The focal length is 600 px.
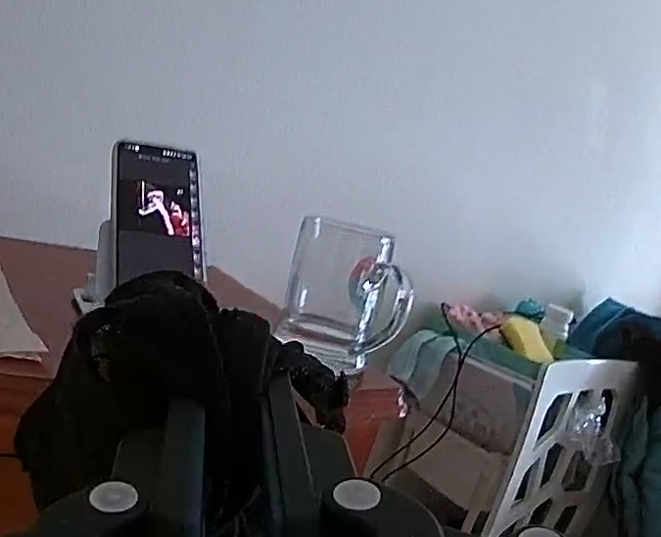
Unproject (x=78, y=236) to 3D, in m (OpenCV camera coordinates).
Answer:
(-0.306, -0.037, 0.691)

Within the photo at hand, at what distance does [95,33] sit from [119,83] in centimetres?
6.9

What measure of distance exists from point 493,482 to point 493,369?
195 millimetres

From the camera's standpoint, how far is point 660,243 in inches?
61.95

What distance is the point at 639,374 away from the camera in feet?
3.439

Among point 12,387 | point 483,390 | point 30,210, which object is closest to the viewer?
point 12,387

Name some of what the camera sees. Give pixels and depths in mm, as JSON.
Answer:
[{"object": "bunched black garment", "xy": [167, 388], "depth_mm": 107}]

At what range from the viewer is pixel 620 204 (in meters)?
1.372

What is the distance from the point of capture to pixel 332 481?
0.289 feet

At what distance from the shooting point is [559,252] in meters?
1.254

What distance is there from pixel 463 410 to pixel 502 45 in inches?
25.08

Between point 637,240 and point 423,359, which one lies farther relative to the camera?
point 637,240

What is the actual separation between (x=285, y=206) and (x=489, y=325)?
1.363ft

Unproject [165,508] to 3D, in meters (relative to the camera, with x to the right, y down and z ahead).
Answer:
(-0.021, 0.033, 0.076)

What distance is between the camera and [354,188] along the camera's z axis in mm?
901

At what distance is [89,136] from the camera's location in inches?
26.24

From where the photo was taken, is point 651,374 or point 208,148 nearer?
point 208,148

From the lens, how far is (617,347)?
1.099 metres
